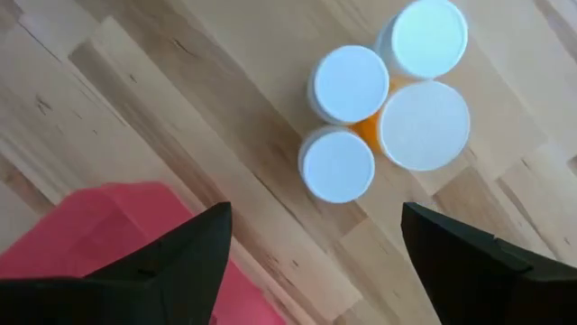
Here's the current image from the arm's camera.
What advance is still needed to bring the fingertips level with the tray at (90, 236)?
[A] 2.7 centimetres
[B] 9.2 centimetres
[C] 5.0 centimetres
[B]

Does the tray at (90, 236) lie left or right of the jaws?
[A] right
[B] left
[B]

Up or down in my own frame, to aim at the tray at (90, 236)?
[A] down
[B] up
[A]

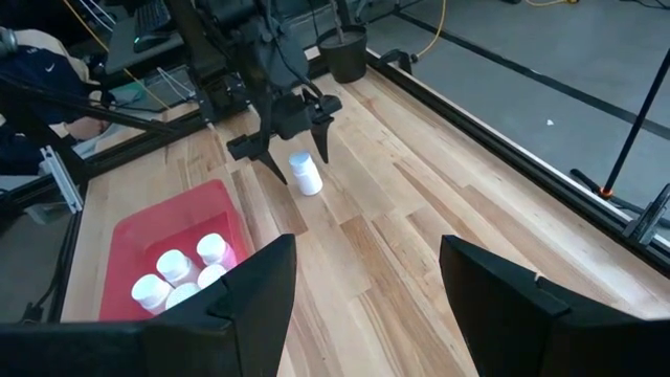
What advance is still needed to bring the fingertips level with the bottle?
[A] 42.5 centimetres
[B] 24.3 centimetres
[A]

Does the bottle lie left or right of the jaws?
[A] left
[B] right
[A]

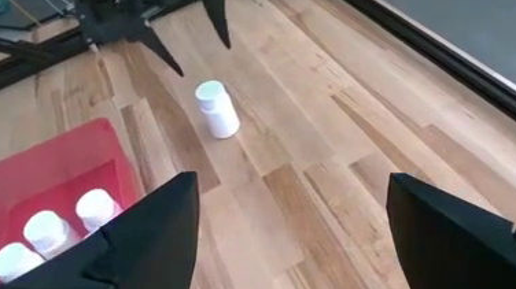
What advance is still needed to bring the fingertips level with the bottle?
[A] 24.3 centimetres
[B] 72.4 centimetres
[C] 41.9 centimetres
[D] 125.1 centimetres
[C]

Does the bottle lie left or right of the jaws?
[A] left
[B] right
[A]

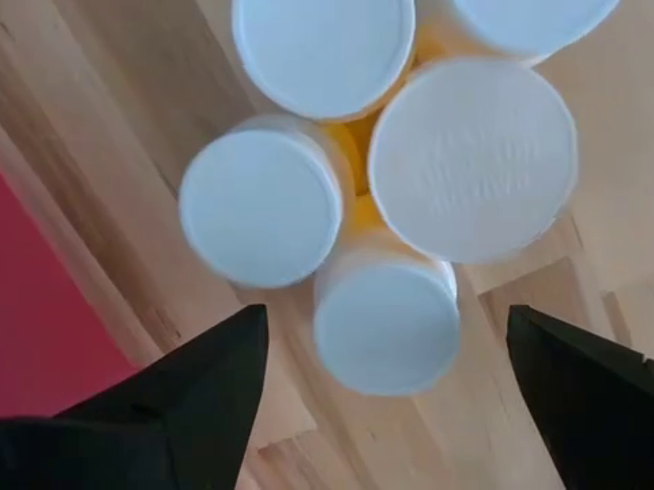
Does the largest bottle cap lie left or right of the jaws?
[A] right
[B] left
[A]

